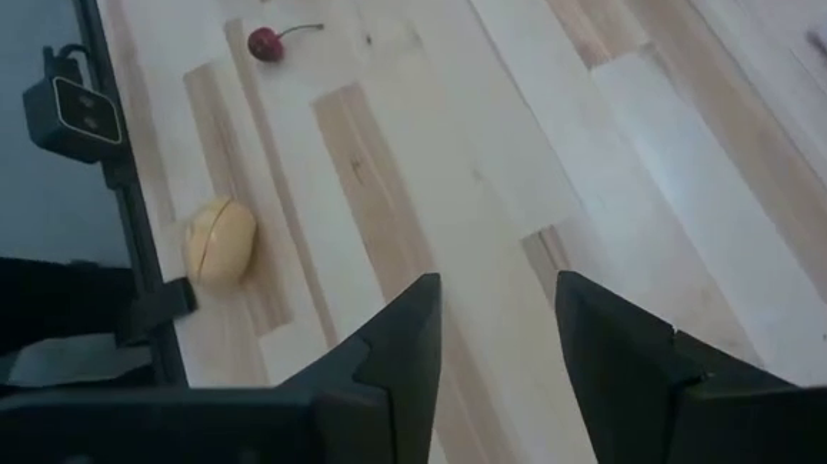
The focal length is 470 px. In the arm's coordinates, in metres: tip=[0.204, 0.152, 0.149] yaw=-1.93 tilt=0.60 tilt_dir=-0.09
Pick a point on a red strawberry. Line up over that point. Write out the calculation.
Red strawberry: pixel (264, 44)
Where the gripper would land: (526, 302)
Gap right in the picture ≈ -0.178 m
Gap up in the picture ≈ 0.177 m
Picture right, in the arm's axes = (cos(yaw), sin(yaw)) = (cos(-1.93), sin(-1.93)) = (-0.352, -0.936)
Picture up, in the arm's axes = (-sin(yaw), cos(yaw)) = (0.936, -0.352)
Move = gap right × picture right + gap up × picture up = -0.178 × (-0.352, -0.936) + 0.177 × (0.936, -0.352) = (0.228, 0.104) m
Target = tip + move = (0.204, 0.152) + (0.228, 0.104) = (0.432, 0.256) m
Length of the move = √(0.228² + 0.104²) = 0.251 m
Lined up before the move (within 0.02 m)? 0.251 ≥ 0.02, so no
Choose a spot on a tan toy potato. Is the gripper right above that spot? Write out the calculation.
Tan toy potato: pixel (223, 226)
Where the gripper would land: (526, 302)
Gap right in the picture ≈ -0.179 m
Gap up in the picture ≈ 0.043 m
Picture right, in the arm's axes = (cos(yaw), sin(yaw)) = (cos(-1.93), sin(-1.93)) = (-0.352, -0.936)
Picture up, in the arm's axes = (-sin(yaw), cos(yaw)) = (0.936, -0.352)
Move = gap right × picture right + gap up × picture up = -0.179 × (-0.352, -0.936) + 0.043 × (0.936, -0.352) = (0.103, 0.152) m
Target = tip + move = (0.204, 0.152) + (0.103, 0.152) = (0.307, 0.304) m
Length of the move = √(0.103² + 0.152²) = 0.184 m
Lined up (within 0.02 m)? 0.184 ≥ 0.02, so no
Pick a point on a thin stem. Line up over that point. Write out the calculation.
Thin stem: pixel (319, 26)
Where the gripper would land: (526, 302)
Gap right in the picture ≈ -0.147 m
Gap up in the picture ≈ 0.199 m
Picture right, in the arm's axes = (cos(yaw), sin(yaw)) = (cos(-1.93), sin(-1.93)) = (-0.352, -0.936)
Picture up, in the arm's axes = (-sin(yaw), cos(yaw)) = (0.936, -0.352)
Move = gap right × picture right + gap up × picture up = -0.147 × (-0.352, -0.936) + 0.199 × (0.936, -0.352) = (0.238, 0.068) m
Target = tip + move = (0.204, 0.152) + (0.238, 0.068) = (0.442, 0.220) m
Length of the move = √(0.238² + 0.068²) = 0.248 m
Lined up before the move (within 0.02 m)? 0.248 ≥ 0.02, so no
